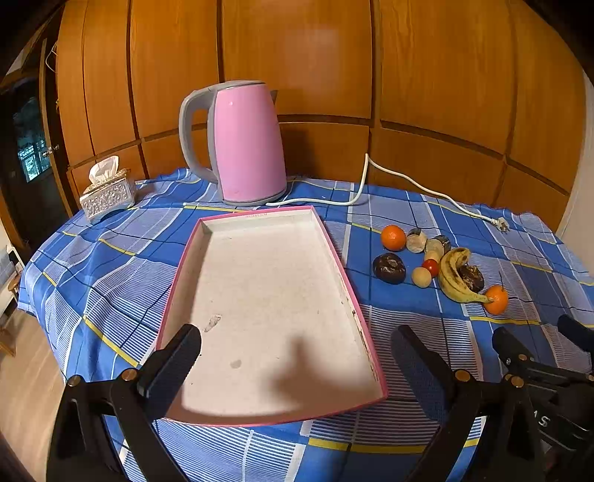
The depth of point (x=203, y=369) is 18 centimetres.
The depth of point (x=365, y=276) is 28 centimetres.
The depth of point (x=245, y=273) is 28 centimetres.
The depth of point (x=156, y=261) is 31 centimetres.
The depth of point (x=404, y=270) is 26 centimetres.
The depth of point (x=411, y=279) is 27 centimetres.
